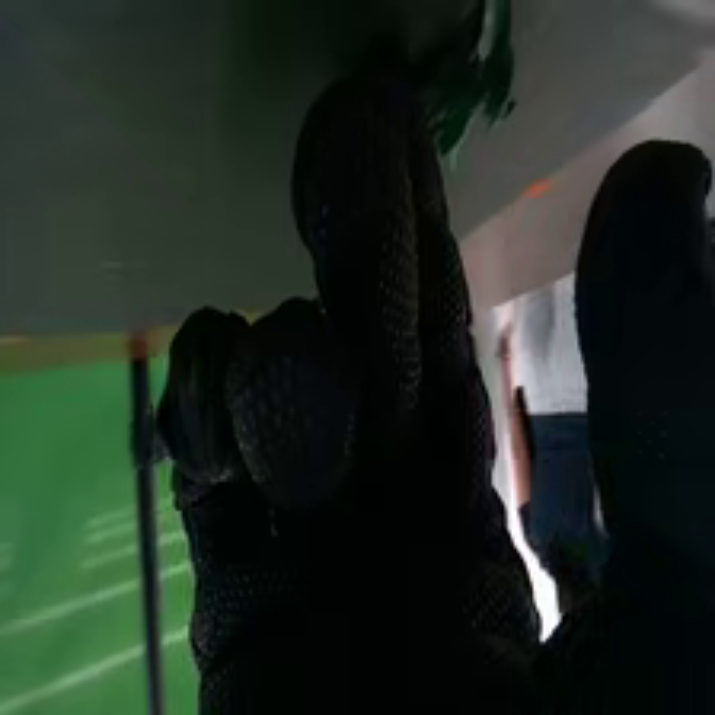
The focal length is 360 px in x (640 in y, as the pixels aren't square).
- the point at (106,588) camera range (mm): 1059
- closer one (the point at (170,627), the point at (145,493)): point at (145,493)
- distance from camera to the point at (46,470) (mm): 1021
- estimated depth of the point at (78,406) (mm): 1060
